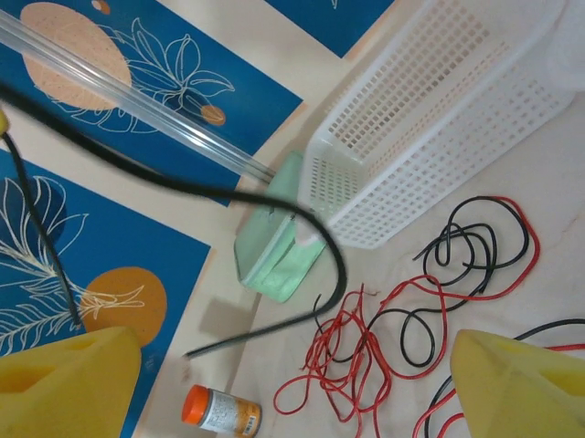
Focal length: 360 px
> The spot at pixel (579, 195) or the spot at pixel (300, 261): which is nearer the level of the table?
The spot at pixel (579, 195)
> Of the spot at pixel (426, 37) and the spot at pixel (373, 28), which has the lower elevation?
The spot at pixel (426, 37)
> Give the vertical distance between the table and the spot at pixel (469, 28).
0.038 m
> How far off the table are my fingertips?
0.228 m
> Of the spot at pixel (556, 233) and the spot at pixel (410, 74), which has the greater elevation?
The spot at pixel (410, 74)
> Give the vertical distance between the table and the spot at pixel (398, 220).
0.026 m
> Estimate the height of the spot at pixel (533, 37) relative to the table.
0.102 m
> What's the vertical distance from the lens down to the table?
0.275 m
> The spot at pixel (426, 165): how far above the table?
0.073 m
